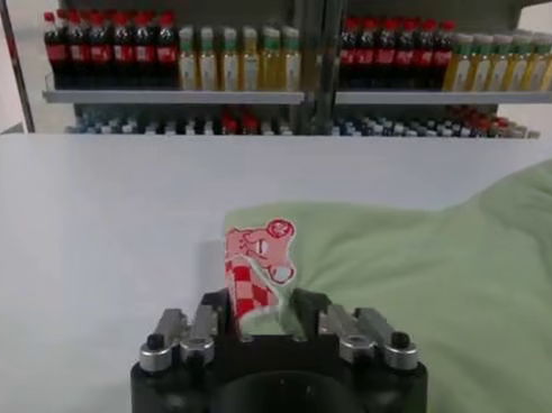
- The surface at <66, 354> is how far from the camera? Give it in m.
- 0.20 meters.
- How far from the camera would you say the surface at <256, 186> is? Give it in m.
- 0.41 meters.
- Along the viewing direction, how far away is the surface at <406, 71>? Give it in m.
- 1.40 meters.
- checking depth order, the surface at <499, 92> or the surface at <258, 148> nearer the camera?
- The surface at <258, 148>.
- How far from the camera would you say the surface at <485, 127> is? Give it in m.
- 1.55 meters.
- In this picture, how far from the camera is the surface at <379, 81>? Give it in m.
- 1.40 meters.
